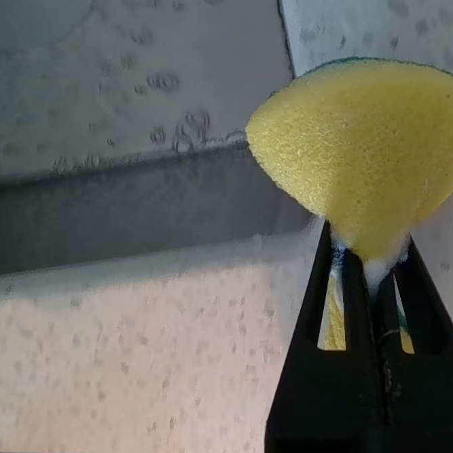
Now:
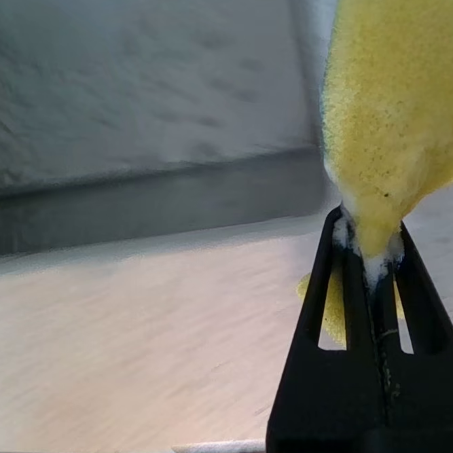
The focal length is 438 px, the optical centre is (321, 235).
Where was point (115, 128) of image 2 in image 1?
[76, 114]
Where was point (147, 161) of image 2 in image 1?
[115, 151]
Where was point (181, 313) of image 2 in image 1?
[147, 351]
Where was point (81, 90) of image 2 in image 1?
[35, 73]
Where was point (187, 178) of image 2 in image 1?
[160, 169]
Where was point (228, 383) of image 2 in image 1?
[206, 422]
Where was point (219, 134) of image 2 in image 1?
[192, 119]
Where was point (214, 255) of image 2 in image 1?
[180, 287]
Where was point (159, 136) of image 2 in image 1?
[126, 122]
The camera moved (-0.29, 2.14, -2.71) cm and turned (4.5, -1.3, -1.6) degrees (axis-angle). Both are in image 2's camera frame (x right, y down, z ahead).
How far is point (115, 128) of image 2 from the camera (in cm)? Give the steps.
In image 1: (76, 114)
Lens distortion: small
Corrected for the turn = (76, 114) rotated by (-4.5, 1.3, 1.6) degrees = (96, 145)
Shift in x = 96 - 115 = -19 px
Pixels from centre = 96 - 321 = -225 px
Depth = (focal length * move right - pixels from centre * move ahead) / shift = (438 * (-0.29) - (-225) * (-2.71)) / (-19) = (-127.02 - 609.75) / (-19) = -736.77 / (-19) = 38.8 cm
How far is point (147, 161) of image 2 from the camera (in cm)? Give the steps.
In image 1: (115, 151)
Lens distortion: small
Corrected for the turn = (115, 151) rotated by (-4.5, 1.3, 1.6) degrees = (131, 181)
Shift in y = 181 - 161 = 20 px
Pixels from centre = 181 - 235 = -54 px
Depth = (focal length * move down - pixels from centre * move ahead) / shift = (438 * 2.14 - (-54) * (-2.71)) / 20 = (937.32 - 146.34) / 20 = 790.98 / 20 = 39.5 cm
